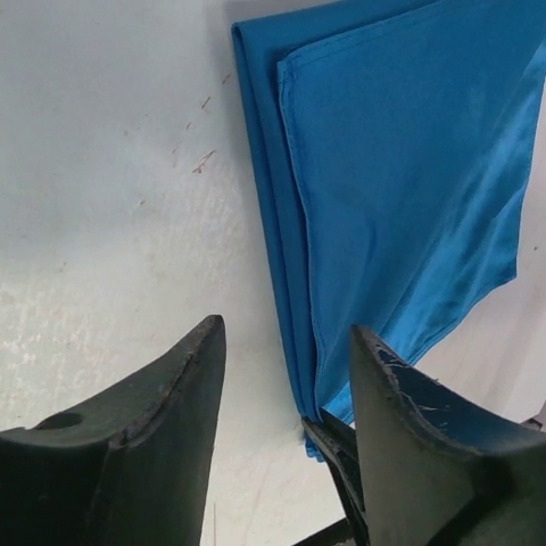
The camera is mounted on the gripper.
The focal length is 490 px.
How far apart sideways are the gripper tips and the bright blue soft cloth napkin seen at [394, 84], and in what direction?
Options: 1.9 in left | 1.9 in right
1.9 in right

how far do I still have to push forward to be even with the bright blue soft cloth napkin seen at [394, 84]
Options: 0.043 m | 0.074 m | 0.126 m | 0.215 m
0.126 m

